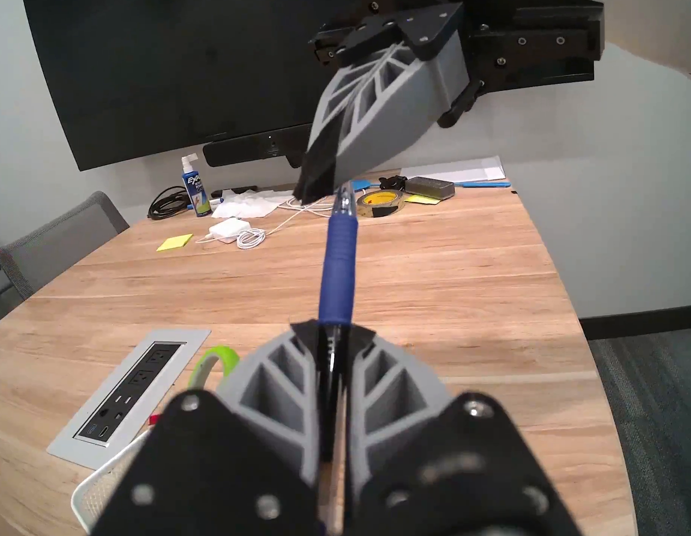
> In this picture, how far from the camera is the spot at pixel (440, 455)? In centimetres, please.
6.8cm.
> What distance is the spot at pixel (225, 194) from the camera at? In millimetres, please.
I'd say 1233mm.
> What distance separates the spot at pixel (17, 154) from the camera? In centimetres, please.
That's 137.0cm.
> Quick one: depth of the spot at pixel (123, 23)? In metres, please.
Close to 0.909m.
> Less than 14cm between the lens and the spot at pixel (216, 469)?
yes
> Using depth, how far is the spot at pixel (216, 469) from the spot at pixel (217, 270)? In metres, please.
Close to 0.725m.
